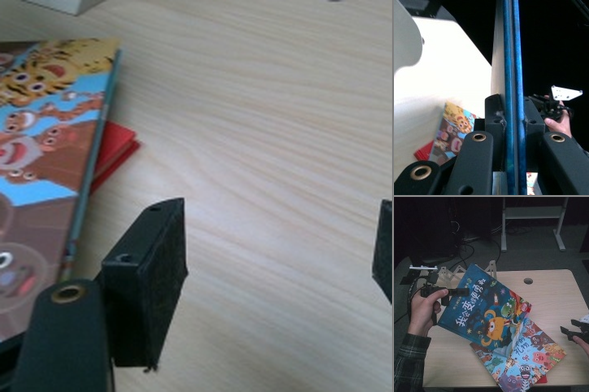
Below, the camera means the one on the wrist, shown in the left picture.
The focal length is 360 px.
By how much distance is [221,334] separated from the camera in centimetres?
14.5

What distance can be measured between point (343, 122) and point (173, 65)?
129 mm

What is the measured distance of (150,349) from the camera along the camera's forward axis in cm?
7.1

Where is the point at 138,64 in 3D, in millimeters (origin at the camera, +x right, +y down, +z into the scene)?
(-41, -97, 273)

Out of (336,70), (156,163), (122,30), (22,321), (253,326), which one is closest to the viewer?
(22,321)

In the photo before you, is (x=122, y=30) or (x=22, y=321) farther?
(x=122, y=30)

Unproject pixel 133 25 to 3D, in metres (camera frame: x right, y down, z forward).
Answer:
(-0.051, -0.142, 0.310)

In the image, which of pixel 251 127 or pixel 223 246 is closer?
pixel 223 246

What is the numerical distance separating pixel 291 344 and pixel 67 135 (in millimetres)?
139

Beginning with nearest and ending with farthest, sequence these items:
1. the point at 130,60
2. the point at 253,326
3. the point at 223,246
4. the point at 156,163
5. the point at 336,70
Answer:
the point at 253,326, the point at 223,246, the point at 156,163, the point at 336,70, the point at 130,60

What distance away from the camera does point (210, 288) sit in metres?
0.159

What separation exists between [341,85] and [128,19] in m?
0.191

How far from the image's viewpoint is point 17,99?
20.5 centimetres

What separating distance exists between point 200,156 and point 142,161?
0.033 metres

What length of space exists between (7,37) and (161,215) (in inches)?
11.56

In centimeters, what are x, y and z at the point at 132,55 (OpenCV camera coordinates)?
(-4.7, -10.6, 28.0)

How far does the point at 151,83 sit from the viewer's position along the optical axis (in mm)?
257

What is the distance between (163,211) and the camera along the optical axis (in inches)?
3.54

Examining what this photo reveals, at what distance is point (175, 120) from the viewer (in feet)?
0.754

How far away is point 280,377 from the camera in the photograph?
0.132 meters

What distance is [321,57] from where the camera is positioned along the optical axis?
26.1 centimetres

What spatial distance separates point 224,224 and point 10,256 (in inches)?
3.53

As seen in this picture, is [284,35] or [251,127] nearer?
[251,127]
